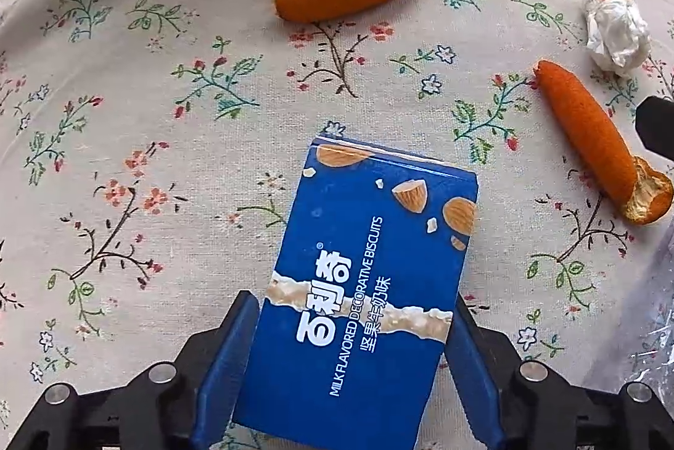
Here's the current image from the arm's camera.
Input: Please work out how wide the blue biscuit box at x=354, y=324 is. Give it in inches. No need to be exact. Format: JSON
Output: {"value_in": 2}
